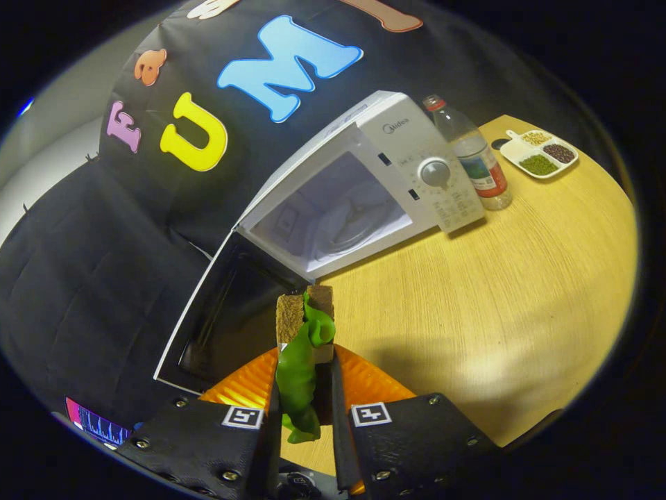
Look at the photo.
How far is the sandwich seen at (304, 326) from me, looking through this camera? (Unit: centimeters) 11.5 cm
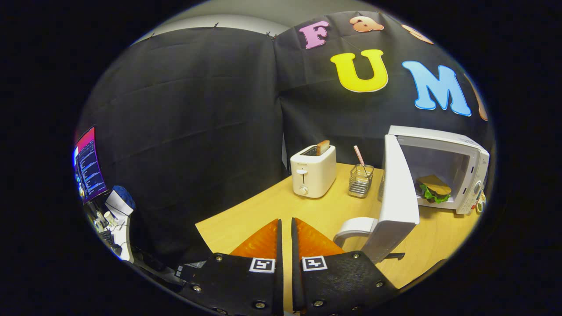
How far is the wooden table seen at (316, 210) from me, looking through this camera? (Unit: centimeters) 42.0 cm
